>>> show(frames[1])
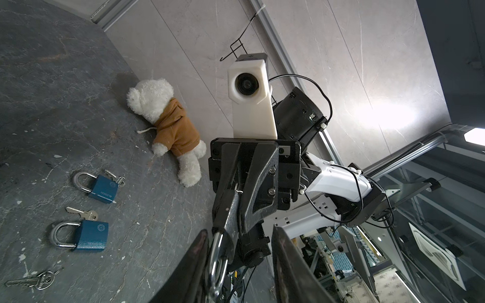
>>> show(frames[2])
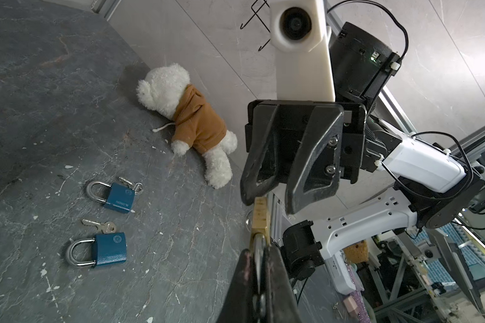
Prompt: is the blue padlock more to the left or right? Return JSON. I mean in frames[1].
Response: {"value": "left"}

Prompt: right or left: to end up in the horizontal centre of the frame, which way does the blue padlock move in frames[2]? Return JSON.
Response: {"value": "right"}

